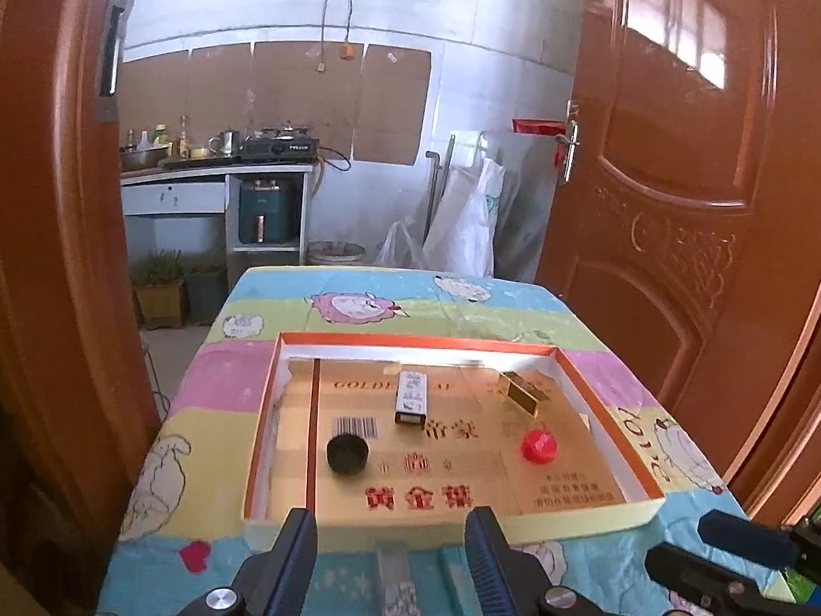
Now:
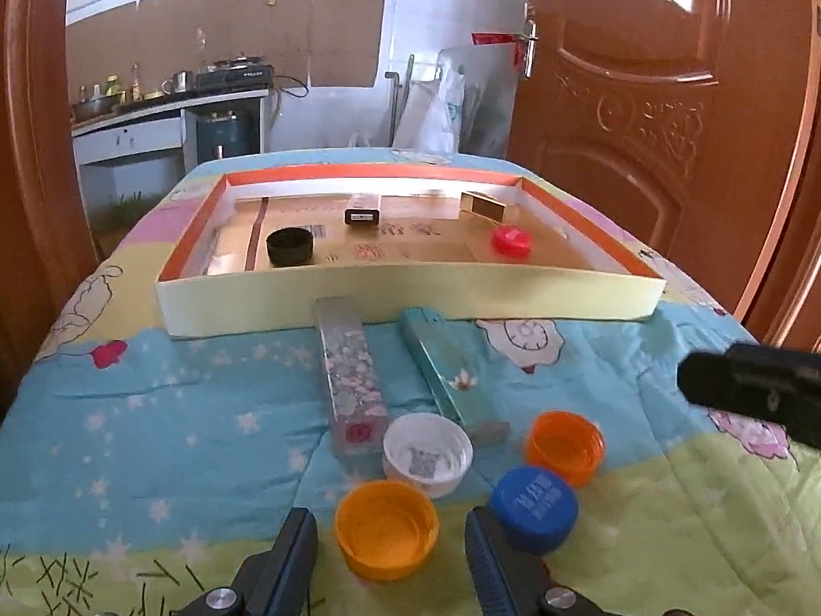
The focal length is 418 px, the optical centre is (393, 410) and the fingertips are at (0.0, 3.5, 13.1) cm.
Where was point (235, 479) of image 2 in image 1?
out of view
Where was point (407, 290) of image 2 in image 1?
[447, 532]
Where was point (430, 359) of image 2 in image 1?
[461, 603]
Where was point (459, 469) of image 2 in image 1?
out of view
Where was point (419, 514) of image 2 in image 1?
out of view
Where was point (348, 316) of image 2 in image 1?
[401, 561]
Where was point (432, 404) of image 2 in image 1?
out of view
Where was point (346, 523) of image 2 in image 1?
out of view
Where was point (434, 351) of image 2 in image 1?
[464, 597]
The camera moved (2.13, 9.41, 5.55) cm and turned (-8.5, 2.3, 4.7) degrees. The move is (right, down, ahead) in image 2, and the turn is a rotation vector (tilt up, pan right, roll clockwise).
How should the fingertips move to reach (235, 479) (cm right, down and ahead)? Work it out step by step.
Match in image 1: out of view, so can't triangulate
Depth ≈ 13.5 cm
Right of the camera ≈ -5.5 cm
Down from the camera ≈ 2.4 cm
Offset = (right, down, depth) - fingertips = (-5.5, 2.4, 13.5) - (0.0, 3.5, 13.1) = (-5.5, -1.1, 0.4) cm
Between the fingers? no
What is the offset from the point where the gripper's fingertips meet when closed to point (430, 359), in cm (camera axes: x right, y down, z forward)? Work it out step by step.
Match in image 1: (461, 603)
Lens distortion: too large to triangulate
Depth ≈ 17.5 cm
Right of the camera = (x - centre x) × depth / focal length = (430 - 393) × 17.5 / 418 = 1.5 cm
Down from the camera = (y - centre y) × depth / focal length = (359 - 410) × 17.5 / 418 = -2.1 cm
Offset = (right, down, depth) - fingertips = (1.5, -2.1, 17.5) - (0.0, 3.5, 13.1) = (1.5, -5.6, 4.4) cm
Between the fingers? no
